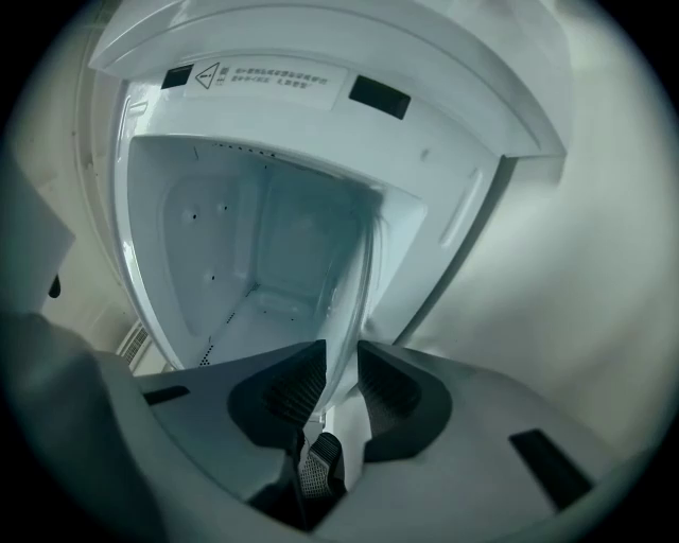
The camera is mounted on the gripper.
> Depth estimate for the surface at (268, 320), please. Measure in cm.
About 31.8 centimetres
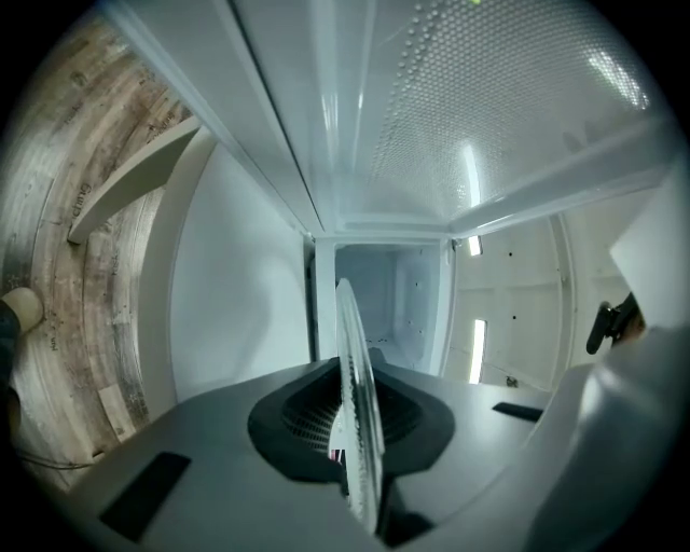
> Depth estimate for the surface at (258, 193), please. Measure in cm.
About 10.9 centimetres
